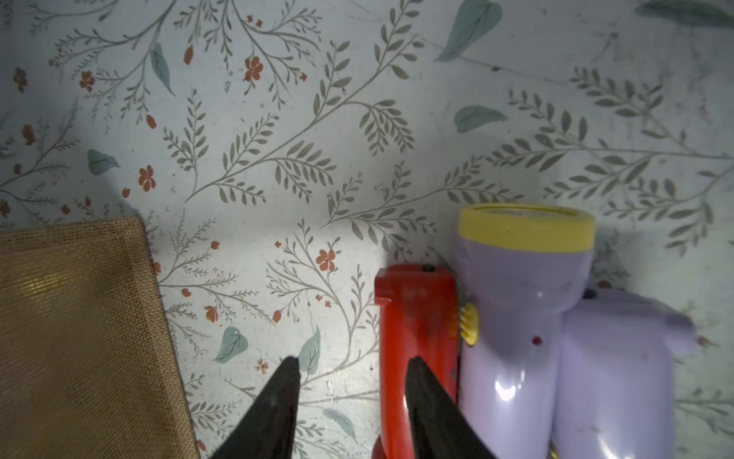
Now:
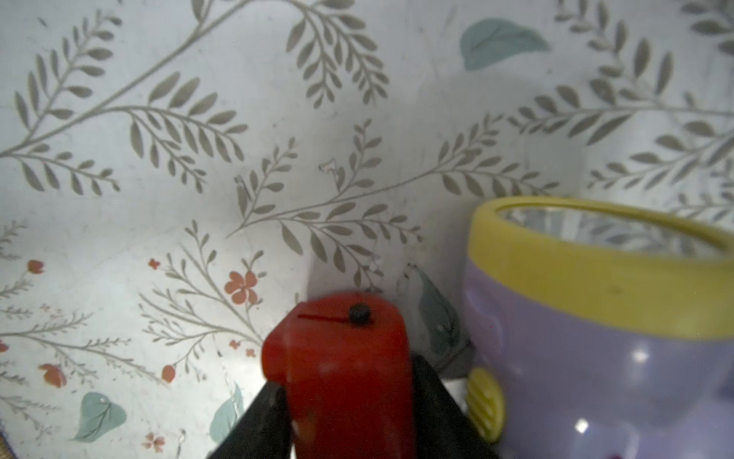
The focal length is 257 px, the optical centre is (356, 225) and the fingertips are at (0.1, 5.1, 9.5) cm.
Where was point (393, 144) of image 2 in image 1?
[417, 174]
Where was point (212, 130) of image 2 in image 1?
[317, 168]
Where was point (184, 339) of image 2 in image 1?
[289, 293]
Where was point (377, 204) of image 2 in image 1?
[408, 209]
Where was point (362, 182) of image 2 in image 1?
[399, 196]
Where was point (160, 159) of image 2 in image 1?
[288, 184]
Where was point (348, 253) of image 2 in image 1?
[390, 239]
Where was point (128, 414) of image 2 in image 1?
[249, 343]
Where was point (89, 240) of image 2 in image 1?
[245, 230]
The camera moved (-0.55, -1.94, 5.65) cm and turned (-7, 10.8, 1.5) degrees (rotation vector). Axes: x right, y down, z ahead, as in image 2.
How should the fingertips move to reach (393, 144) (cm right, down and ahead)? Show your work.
Match in image 1: (417, 174)
Lens distortion: small
Corrected for the turn = (417, 174) rotated by (7, -10.8, -1.5) degrees = (367, 141)
Shift in x = 367 - 393 = -26 px
Pixels from centre = 367 - 356 = 11 px
Depth = (focal length · move right - pixels from centre · move ahead) / shift = (257 · (-0.55) - 11 · 5.65) / (-26) = (-141.35 - 62.15) / (-26) = -203.5 / (-26) = 7.8 cm
Right of the camera ≈ 1.1 cm
Down from the camera ≈ -2.3 cm
Offset = (right, down, depth) - fingertips = (1.1, -2.3, 7.8) - (0.1, 5.1, 9.5) = (1.0, -7.4, -1.7) cm
Would the fingertips close on that exact spot? no
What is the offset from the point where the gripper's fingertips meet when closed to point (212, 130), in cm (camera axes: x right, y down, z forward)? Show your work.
Match in image 1: (317, 168)
Lens distortion: small
Corrected for the turn = (317, 168) rotated by (7, -10.8, -1.5) degrees = (261, 132)
Shift in x = 261 - 212 = 49 px
Pixels from centre = 261 - 356 = -95 px
Depth = (focal length · move right - pixels from centre · move ahead) / shift = (257 · (-0.55) - (-95) · 5.65) / 49 = (-141.35 - (-536.75)) / 49 = 395.4 / 49 = 8.1 cm
Right of the camera ≈ -4.5 cm
Down from the camera ≈ -2.8 cm
Offset = (right, down, depth) - fingertips = (-4.5, -2.8, 8.1) - (0.1, 5.1, 9.5) = (-4.6, -7.9, -1.4) cm
Would the fingertips close on that exact spot? no
